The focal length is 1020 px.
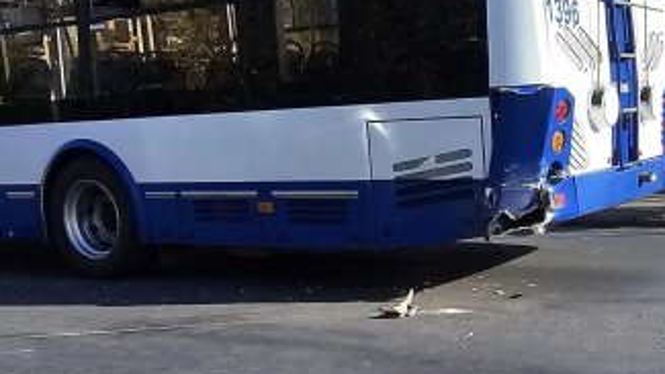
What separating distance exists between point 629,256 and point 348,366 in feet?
11.4

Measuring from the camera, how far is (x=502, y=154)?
637cm

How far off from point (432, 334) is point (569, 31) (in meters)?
2.23

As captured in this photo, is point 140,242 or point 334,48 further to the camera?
point 140,242

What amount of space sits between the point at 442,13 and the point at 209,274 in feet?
11.0

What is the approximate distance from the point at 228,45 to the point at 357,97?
3.89 ft

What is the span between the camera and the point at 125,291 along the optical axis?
8258 millimetres

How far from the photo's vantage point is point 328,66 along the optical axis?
7043mm

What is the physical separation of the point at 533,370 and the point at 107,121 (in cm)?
452

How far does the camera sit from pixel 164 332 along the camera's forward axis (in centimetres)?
671

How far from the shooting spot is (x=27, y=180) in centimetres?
905

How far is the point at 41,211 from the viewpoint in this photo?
29.4 ft

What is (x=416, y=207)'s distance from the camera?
267 inches

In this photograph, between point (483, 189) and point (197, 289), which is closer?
point (483, 189)

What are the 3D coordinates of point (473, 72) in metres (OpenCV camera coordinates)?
(0.90, -0.73, 6.42)

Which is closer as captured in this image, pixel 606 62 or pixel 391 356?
pixel 391 356

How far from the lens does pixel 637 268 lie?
25.0ft

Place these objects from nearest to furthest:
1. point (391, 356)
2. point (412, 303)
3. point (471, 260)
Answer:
point (391, 356), point (412, 303), point (471, 260)

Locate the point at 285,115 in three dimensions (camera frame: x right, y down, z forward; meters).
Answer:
(-0.33, -0.51, 7.31)

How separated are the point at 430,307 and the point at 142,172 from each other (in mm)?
2713

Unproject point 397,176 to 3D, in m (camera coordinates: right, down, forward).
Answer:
(0.44, -0.07, 6.82)

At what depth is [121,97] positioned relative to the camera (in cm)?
829

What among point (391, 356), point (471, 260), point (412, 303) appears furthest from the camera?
point (471, 260)
